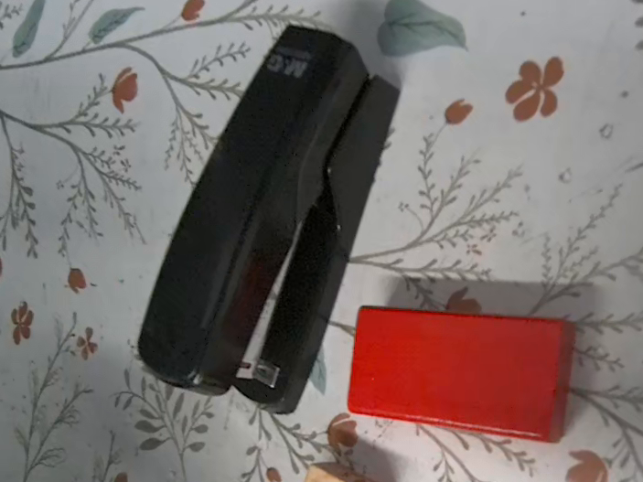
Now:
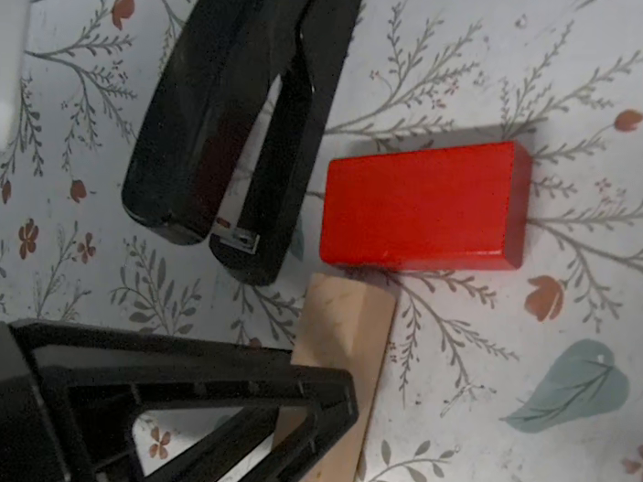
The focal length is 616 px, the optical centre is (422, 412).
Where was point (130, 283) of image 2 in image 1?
[135, 389]
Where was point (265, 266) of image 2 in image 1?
[285, 398]
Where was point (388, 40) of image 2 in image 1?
[419, 172]
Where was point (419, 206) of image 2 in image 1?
[458, 374]
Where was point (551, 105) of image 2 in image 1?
[597, 271]
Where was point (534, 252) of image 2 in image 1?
[577, 424]
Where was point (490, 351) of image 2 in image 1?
out of view
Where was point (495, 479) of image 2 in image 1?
out of view
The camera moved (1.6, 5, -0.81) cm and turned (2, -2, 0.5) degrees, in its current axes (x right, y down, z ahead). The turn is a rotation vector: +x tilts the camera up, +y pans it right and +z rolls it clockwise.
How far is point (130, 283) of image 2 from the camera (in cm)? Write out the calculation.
In image 1: (135, 389)
Lens distortion: small, but non-square pixels can throw off triangulation
Depth by eye ≈ 25.1 cm
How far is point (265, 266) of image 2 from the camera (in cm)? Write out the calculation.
In image 1: (285, 398)
Lens distortion: small, but non-square pixels can throw off triangulation
Depth by eye ≈ 20.9 cm
